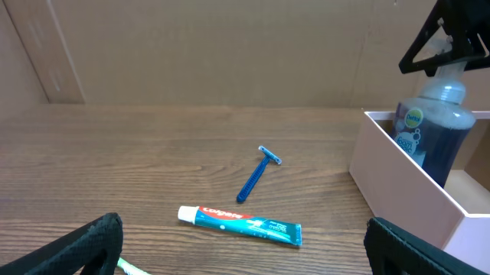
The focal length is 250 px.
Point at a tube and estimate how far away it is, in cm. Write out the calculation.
Location: (261, 228)
Edges: (178, 210), (301, 235)
Span in pixels = √((301 - 178)² + (235 - 210)²) = 126 px
Actual span ≈ 14.4 cm
Distance = focal length · actual span / span in pixels = 250 · 14.4 / 126 = 28.6 cm
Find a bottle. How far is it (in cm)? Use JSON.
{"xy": [432, 122], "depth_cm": 25.9}
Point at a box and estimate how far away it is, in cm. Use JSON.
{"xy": [441, 214], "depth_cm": 20.2}
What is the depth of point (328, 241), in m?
0.279
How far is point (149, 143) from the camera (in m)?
0.463
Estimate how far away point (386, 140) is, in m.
0.283
